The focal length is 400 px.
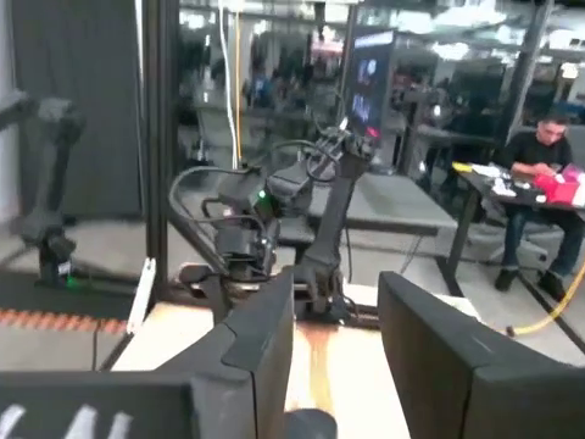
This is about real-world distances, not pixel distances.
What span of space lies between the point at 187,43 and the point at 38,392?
162.69 inches

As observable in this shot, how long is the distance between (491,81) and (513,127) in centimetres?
48.5

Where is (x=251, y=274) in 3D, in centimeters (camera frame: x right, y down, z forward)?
(-5.3, 7.3, 52.5)

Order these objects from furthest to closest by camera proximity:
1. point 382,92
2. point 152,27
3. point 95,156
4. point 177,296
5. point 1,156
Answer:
point 95,156 → point 1,156 → point 382,92 → point 177,296 → point 152,27

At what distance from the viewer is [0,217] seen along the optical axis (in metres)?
2.983

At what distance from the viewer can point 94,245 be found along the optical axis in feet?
9.573

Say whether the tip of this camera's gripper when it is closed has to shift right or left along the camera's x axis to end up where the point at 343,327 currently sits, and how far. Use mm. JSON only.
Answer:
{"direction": "right", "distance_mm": 100}

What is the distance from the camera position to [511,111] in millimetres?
3694

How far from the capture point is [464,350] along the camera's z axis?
63mm

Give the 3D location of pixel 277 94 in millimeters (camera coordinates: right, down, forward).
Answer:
(-138, -1165, 3682)

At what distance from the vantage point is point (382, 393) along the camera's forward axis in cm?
70.4

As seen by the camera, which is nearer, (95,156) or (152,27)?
(152,27)

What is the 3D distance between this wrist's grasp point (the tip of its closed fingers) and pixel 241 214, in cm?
43.5

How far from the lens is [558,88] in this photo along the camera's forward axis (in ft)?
11.672

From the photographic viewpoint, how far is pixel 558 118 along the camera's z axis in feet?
10.093

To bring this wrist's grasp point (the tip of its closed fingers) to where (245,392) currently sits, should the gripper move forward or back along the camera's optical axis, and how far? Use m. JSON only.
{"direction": "back", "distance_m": 0.057}

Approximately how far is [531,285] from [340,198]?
2.838 meters

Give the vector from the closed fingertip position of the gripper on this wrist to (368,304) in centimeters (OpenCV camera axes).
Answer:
(16.8, 18.3, 82.4)

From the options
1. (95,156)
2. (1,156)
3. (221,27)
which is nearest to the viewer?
(1,156)

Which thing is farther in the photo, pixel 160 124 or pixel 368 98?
pixel 368 98

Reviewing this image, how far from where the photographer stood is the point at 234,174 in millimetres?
574

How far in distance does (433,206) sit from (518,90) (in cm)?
306.9

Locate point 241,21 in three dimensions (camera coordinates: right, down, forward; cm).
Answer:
(-45.4, -178.8, 355.7)

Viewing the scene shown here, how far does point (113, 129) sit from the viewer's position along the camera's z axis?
3199mm

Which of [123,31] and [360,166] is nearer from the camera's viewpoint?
[360,166]

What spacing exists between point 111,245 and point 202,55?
1.964 meters

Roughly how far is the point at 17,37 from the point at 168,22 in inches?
106.02
